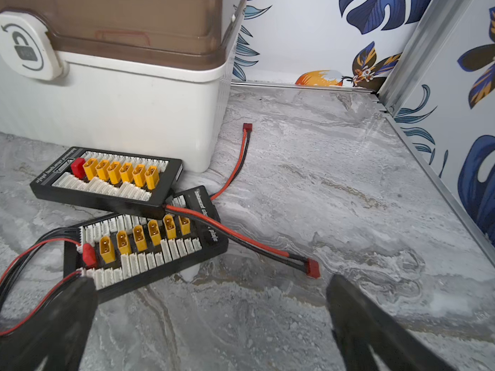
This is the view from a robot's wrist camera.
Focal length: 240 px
**Is the arm lined up on the black connector board seen at (203, 236), give or take 0.04 m?
(A) Yes (B) No**
B

**how far forward must the claw go to be level with the black connector board seen at (203, 236)
(A) 0.103 m (B) 0.047 m**
A

